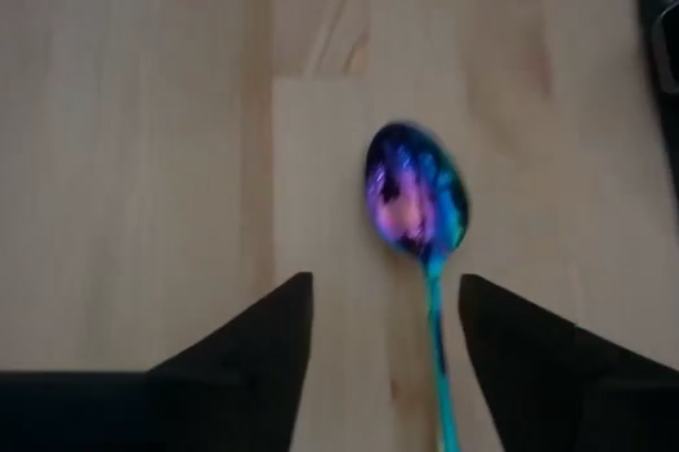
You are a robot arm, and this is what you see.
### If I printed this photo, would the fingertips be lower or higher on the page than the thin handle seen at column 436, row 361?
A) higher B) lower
A

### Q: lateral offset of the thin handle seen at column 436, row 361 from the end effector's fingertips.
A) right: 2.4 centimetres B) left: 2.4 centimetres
A

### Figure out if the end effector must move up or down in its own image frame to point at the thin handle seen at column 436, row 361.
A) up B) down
B

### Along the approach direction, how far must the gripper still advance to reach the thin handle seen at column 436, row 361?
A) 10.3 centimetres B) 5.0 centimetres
B

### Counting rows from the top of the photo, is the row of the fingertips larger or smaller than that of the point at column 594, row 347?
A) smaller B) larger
A

